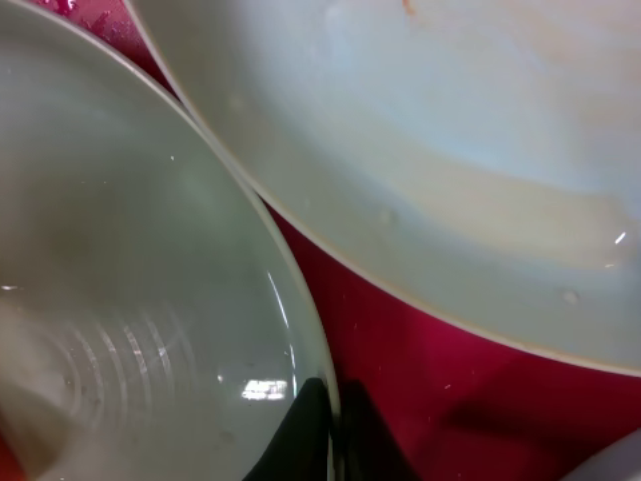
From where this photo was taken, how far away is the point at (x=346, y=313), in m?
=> The camera is 0.094 m from the point at (x=346, y=313).
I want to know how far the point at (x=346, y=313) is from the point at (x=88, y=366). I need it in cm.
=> I'd say 7.0 cm.
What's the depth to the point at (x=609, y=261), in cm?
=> About 7.7 cm.
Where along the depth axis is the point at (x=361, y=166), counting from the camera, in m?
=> Its depth is about 0.082 m.
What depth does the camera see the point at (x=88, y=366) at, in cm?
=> About 11.3 cm from the camera.
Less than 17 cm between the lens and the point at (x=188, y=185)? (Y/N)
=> Y.
